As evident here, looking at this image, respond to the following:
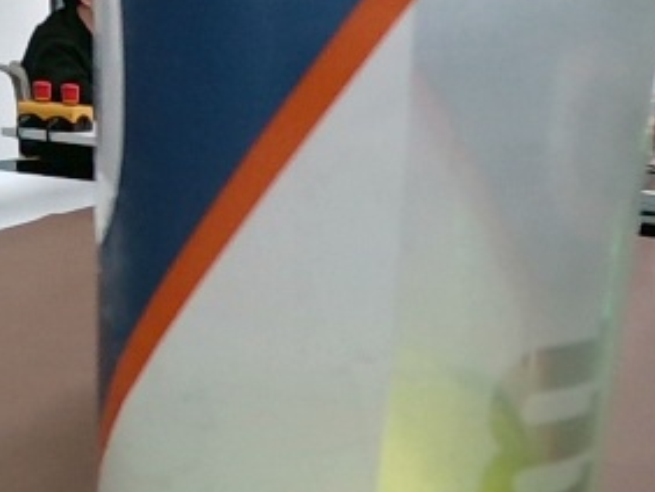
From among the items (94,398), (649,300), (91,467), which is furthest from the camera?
(649,300)

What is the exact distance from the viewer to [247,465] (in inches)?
3.68

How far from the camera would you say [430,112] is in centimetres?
8.5

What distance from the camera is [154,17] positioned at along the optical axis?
3.56 inches

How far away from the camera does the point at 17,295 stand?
680 millimetres

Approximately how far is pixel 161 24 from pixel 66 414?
408mm

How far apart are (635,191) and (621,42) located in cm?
1.8

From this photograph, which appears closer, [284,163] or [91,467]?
[284,163]

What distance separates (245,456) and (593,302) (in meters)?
0.041

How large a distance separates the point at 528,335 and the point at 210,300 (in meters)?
0.033

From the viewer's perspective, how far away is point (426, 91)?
84 mm

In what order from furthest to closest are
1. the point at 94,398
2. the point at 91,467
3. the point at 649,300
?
the point at 649,300, the point at 94,398, the point at 91,467

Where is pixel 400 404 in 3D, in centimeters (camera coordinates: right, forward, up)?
(0.8, 9.1, -1.6)

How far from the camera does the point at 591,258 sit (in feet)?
0.311

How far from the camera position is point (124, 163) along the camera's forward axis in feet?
0.316

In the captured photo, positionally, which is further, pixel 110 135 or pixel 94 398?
pixel 94 398

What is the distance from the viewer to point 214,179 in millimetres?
90

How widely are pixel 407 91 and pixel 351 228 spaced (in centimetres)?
1.4

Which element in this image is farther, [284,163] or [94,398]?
[94,398]

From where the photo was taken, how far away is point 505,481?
95mm

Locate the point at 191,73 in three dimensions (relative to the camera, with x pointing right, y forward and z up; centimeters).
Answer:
(-1.3, 8.9, 1.7)

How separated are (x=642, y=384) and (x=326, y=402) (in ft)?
1.708

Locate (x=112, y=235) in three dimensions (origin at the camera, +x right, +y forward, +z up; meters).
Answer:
(-0.023, 0.100, 0.001)
